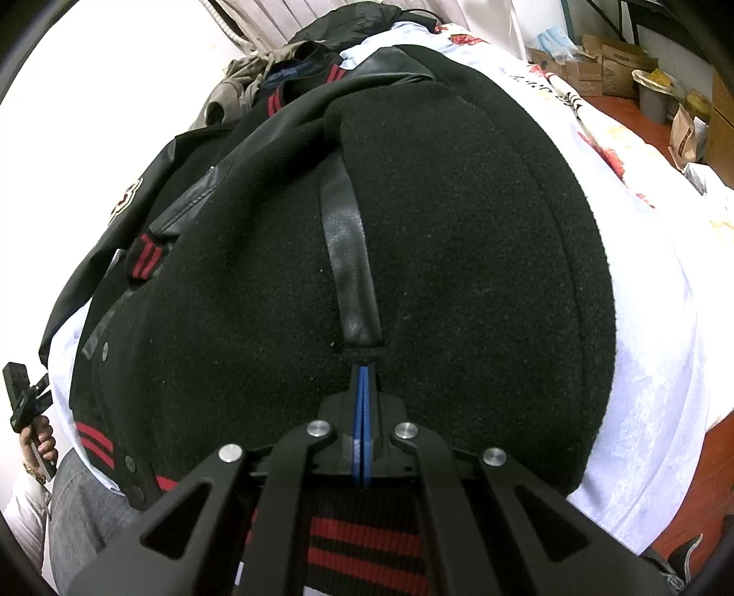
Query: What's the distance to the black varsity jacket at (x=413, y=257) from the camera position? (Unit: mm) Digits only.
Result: 114
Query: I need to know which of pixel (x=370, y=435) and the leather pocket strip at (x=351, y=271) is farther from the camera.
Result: leather pocket strip at (x=351, y=271)
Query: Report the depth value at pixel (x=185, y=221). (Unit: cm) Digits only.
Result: 30.2
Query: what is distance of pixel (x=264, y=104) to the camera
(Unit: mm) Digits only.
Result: 385
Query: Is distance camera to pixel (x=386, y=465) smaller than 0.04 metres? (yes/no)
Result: no
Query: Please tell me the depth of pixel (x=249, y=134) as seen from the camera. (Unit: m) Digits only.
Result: 0.374
